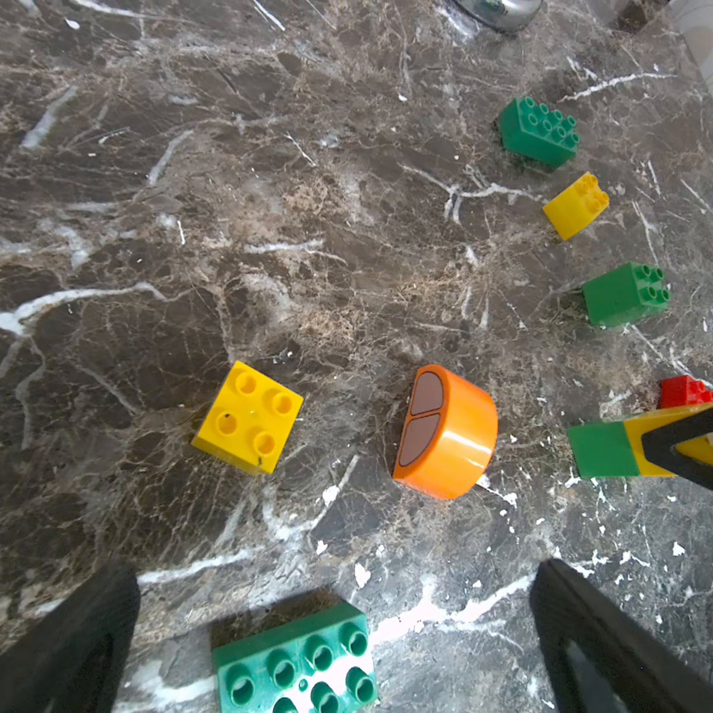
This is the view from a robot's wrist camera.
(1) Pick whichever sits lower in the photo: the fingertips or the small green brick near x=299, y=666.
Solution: The small green brick near x=299, y=666.
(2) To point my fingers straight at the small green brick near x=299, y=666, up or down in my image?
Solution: Down.
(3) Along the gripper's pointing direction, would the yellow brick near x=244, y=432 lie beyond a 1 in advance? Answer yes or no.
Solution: Yes.
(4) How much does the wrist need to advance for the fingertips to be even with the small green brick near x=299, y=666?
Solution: About 1.1 in.
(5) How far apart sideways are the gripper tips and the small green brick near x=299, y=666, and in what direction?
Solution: 0.5 in to the left.
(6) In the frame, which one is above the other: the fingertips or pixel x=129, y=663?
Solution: The fingertips.
